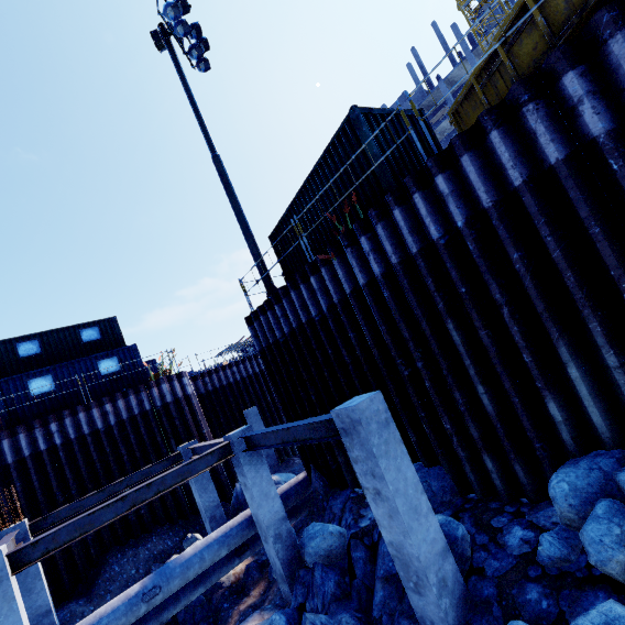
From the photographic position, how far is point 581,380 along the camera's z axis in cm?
492

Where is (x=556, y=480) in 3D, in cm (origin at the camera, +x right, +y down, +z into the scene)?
(348, 239, 486)

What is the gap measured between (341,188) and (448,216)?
384cm

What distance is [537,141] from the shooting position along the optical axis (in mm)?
4738

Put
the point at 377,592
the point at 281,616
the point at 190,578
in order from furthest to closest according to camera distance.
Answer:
the point at 190,578 → the point at 281,616 → the point at 377,592

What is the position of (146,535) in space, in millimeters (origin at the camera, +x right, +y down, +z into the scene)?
(-7019, 9487, 15137)

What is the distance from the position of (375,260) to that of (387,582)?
238 inches

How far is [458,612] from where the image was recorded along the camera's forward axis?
4799mm

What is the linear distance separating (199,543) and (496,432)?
27.6ft

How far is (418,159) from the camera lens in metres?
8.61

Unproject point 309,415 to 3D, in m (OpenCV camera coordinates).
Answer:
(-0.06, 3.06, 10.45)

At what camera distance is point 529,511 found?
573 cm

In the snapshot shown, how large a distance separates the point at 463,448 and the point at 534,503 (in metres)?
1.36

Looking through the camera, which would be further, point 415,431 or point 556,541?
point 415,431

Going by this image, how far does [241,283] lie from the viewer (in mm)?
12451

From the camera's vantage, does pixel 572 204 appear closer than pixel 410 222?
Yes

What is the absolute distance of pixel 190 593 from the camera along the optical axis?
9.47 m

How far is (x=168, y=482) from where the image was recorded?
812 centimetres

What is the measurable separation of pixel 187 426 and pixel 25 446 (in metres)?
6.13

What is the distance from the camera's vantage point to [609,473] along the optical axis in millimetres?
4589

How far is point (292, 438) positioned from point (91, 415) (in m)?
12.7

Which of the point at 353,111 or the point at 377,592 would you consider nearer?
the point at 377,592

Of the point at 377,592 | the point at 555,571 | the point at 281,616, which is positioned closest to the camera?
the point at 555,571
